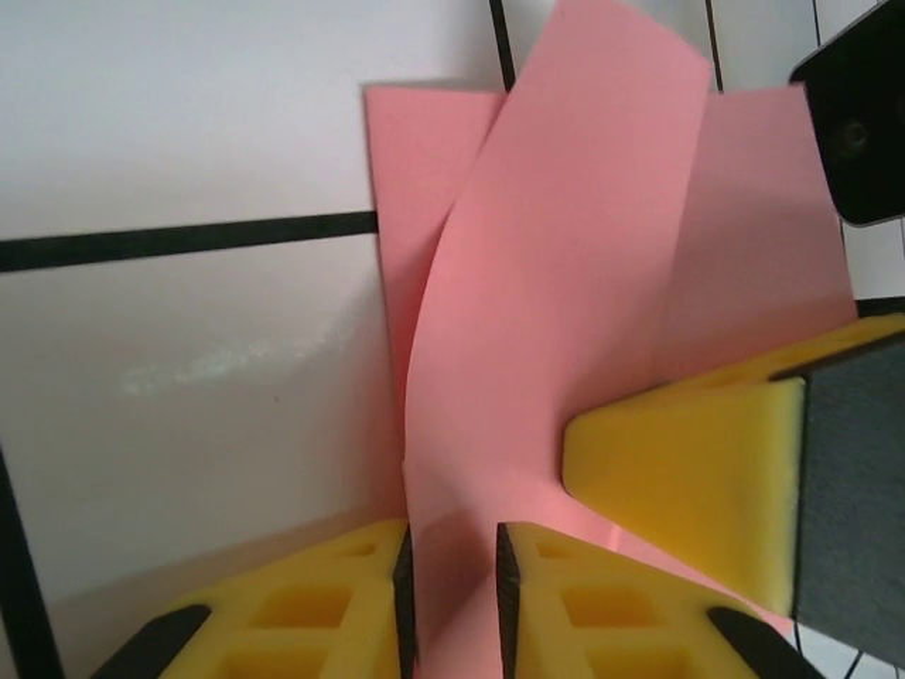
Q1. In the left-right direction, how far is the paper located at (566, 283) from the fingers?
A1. Right 0.022 meters

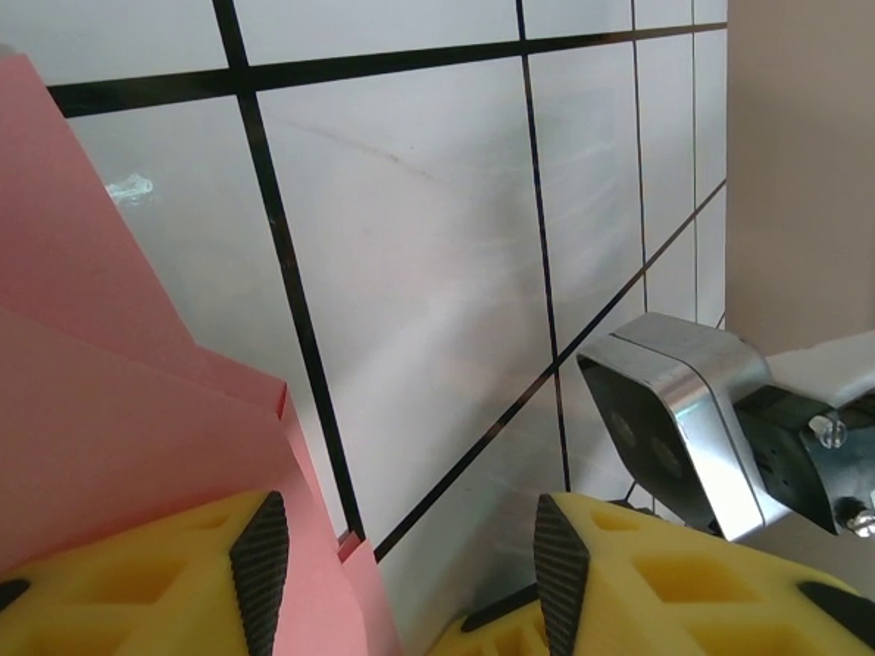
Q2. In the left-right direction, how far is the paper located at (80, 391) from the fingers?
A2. Left 0.044 meters

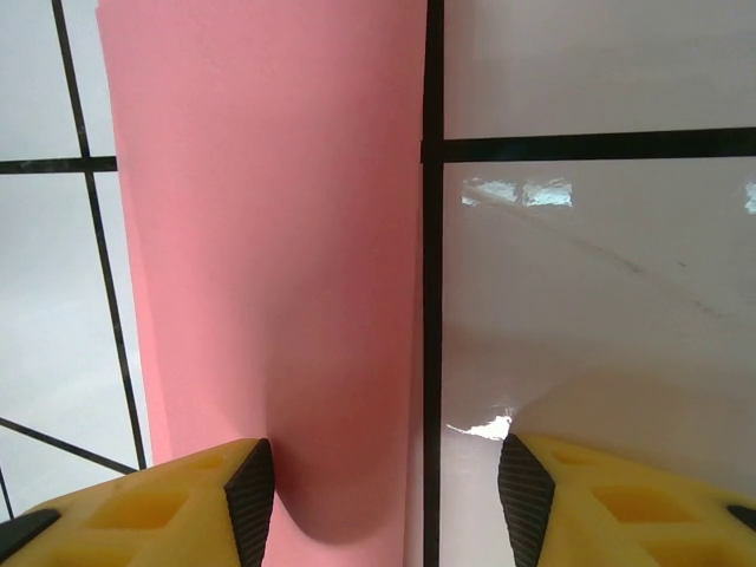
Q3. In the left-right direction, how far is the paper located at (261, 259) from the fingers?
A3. Left 0.028 meters

